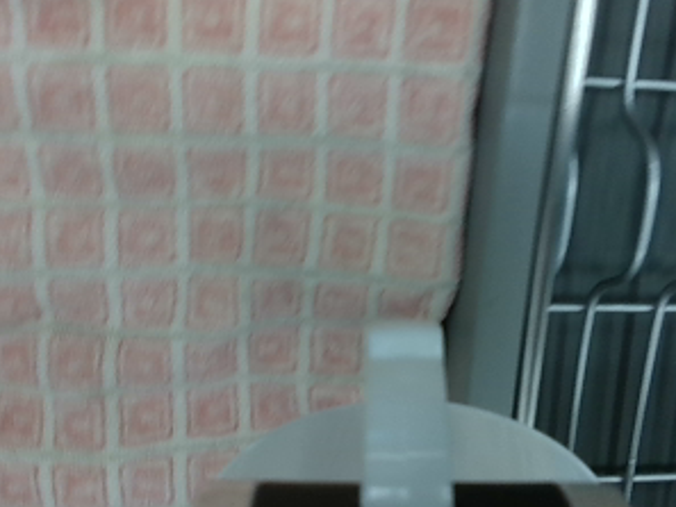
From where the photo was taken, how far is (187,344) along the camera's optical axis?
0.237 m

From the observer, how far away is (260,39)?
20.8 cm

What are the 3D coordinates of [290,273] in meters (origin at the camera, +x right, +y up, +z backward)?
(-0.016, -0.007, -0.231)

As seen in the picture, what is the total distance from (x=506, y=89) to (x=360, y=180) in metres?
0.053

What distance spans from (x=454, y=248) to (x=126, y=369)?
11.7 centimetres

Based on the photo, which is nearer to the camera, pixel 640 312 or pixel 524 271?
pixel 524 271

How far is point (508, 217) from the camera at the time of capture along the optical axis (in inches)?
8.19

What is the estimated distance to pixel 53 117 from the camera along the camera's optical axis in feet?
0.696

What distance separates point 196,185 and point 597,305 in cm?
19.0

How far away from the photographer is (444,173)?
217 millimetres

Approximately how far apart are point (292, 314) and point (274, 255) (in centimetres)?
2.4

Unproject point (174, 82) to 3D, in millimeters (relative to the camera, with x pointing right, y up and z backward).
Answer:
(-49, 51, -210)

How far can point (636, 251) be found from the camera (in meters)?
0.310

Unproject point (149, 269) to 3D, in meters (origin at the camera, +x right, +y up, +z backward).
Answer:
(-0.062, -0.005, -0.231)

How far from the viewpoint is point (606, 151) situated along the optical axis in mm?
297

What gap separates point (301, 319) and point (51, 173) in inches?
3.66

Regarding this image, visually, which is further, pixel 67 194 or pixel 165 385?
pixel 165 385

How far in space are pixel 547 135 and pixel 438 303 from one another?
0.214 ft

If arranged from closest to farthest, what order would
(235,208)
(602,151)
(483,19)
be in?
(483,19) < (235,208) < (602,151)

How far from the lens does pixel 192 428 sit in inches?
9.74

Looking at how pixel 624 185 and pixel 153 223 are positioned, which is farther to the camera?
pixel 624 185

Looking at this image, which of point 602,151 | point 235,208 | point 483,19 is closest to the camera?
point 483,19

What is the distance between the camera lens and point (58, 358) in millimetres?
237
